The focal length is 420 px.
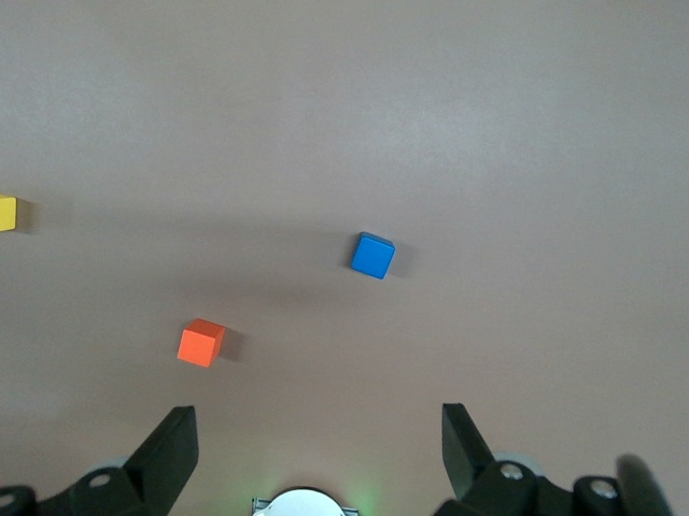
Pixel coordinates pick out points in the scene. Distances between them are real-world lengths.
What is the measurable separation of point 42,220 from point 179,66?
0.320 meters

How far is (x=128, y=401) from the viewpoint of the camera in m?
0.699

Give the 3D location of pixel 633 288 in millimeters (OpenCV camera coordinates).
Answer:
(437, 44, 630)

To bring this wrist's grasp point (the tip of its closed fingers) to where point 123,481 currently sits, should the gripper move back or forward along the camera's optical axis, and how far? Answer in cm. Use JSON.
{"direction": "back", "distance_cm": 6.0}

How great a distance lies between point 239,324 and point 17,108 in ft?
1.480

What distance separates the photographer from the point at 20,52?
58.5 centimetres

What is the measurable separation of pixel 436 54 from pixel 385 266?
0.987ft

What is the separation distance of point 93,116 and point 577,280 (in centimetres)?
76.0

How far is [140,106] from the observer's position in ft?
1.956

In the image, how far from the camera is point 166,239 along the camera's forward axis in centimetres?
63.7

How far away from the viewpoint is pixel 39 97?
59.7 cm

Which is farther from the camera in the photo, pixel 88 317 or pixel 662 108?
pixel 88 317

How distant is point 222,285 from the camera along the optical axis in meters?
0.650

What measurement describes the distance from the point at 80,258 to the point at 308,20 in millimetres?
496

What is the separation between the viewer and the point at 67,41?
58.0cm

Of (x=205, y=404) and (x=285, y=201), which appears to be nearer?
(x=285, y=201)

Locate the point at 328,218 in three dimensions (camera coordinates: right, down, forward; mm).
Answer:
(-27, -61, 624)

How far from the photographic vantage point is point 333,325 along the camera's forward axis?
2.160 ft

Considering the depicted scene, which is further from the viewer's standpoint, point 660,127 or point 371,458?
point 371,458

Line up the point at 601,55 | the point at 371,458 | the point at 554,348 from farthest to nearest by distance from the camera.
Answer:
the point at 371,458 > the point at 554,348 > the point at 601,55

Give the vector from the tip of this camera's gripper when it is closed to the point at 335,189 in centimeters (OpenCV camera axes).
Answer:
(-0.7, -16.3, 45.0)

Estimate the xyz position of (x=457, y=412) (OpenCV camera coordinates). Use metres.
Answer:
(0.036, 0.050, 0.137)

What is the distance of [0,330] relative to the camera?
26.69 inches

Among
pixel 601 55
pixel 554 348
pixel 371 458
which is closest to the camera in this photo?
pixel 601 55

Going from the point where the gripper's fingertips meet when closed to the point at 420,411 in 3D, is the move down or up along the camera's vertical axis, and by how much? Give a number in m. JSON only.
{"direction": "down", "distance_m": 0.190}

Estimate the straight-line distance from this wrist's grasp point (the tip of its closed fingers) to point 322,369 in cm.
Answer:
52.5

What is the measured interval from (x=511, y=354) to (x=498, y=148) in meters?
0.319
